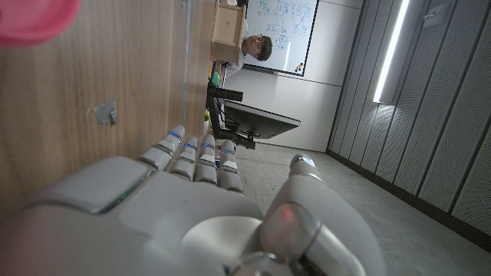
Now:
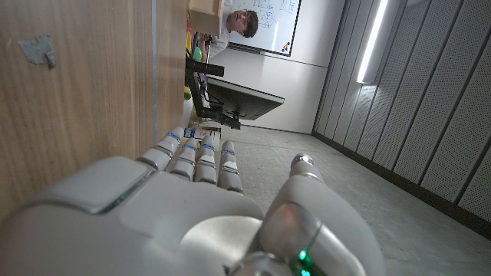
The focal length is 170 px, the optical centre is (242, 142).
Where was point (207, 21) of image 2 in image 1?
[228, 51]
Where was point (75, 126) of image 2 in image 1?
hidden
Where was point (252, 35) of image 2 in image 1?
[266, 58]
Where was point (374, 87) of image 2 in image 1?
[391, 107]
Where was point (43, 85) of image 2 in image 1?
[105, 140]
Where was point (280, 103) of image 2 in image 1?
[296, 126]
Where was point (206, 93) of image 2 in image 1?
[223, 115]
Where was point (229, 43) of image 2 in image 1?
[244, 64]
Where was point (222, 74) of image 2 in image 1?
[240, 99]
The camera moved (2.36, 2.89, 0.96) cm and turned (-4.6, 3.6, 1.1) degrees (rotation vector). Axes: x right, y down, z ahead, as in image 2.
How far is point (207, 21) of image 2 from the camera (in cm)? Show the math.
In image 1: (228, 51)
Lens distortion: small, but non-square pixels can throw off triangulation
Estimated depth ~ 61.3 cm
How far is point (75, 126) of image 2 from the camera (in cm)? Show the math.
In image 1: hidden, so can't triangulate
Estimated depth ~ 15.9 cm
